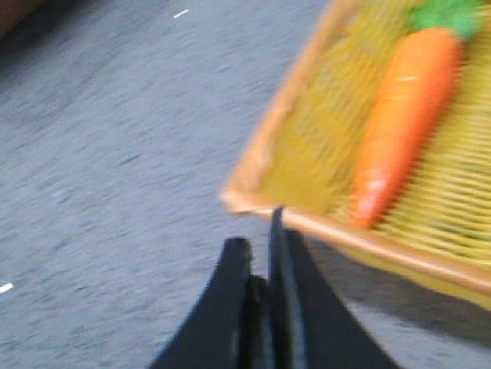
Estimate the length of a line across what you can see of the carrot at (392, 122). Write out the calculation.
Real span ≈ 3.2 cm
Edges: (372, 114), (426, 136)
Apparent span = √((426 − 372)² + (136 − 114)²) = 58 px
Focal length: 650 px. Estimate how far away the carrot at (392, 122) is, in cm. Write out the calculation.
Distance from the camera = focal length × real span / apparent span = 650 × 3.2 / 58 = 35.9 cm
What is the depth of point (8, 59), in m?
0.483
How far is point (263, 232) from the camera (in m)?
0.353
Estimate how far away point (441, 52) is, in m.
0.381
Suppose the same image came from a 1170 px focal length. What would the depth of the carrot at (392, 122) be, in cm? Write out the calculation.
Distance from the camera = focal length × real span / apparent span = 1170 × 3.2 / 58 = 64.6 cm
